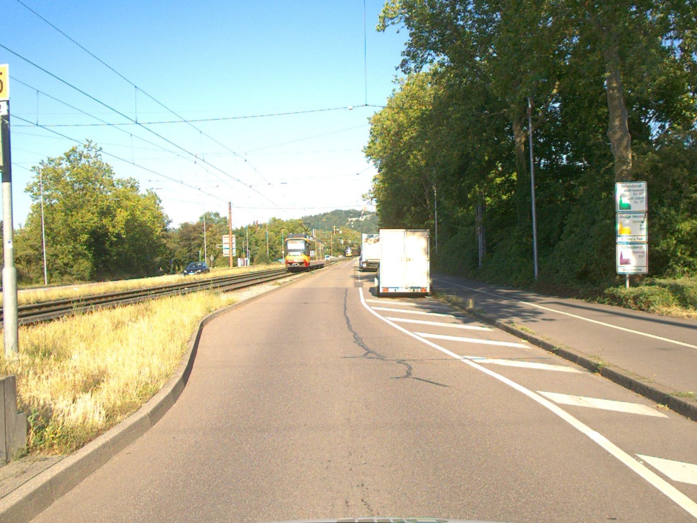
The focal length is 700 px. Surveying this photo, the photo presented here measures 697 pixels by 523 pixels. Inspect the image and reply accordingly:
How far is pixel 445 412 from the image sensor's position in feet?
23.1

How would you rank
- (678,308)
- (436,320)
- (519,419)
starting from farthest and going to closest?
(436,320) → (678,308) → (519,419)

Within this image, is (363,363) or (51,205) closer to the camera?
(363,363)

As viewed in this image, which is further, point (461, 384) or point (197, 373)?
point (197, 373)

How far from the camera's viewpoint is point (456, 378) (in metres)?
8.95

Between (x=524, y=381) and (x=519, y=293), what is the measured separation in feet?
54.6

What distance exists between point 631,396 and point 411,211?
58.8m

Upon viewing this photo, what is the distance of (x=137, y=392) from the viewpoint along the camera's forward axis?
23.4ft

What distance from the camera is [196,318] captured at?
15.8 m

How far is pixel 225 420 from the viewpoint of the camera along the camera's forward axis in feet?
21.9

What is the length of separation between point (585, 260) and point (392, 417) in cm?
1584

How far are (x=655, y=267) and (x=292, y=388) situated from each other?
14.4 meters

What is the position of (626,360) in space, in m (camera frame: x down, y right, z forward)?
(1.27, 3.72, 9.41)

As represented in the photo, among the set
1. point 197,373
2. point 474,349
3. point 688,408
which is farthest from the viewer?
point 474,349

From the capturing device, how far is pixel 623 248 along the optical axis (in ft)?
63.4

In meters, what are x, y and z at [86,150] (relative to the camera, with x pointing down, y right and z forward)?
(-11.11, -27.52, 74.02)

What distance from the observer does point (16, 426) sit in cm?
488

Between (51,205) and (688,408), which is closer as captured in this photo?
(688,408)

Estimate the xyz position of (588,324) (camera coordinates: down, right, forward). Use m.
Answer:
(1.21, 4.84, 14.16)

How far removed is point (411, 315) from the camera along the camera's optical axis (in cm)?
1897

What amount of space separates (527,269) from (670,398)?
2230 centimetres

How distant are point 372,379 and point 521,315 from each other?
341 inches

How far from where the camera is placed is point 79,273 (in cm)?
7174
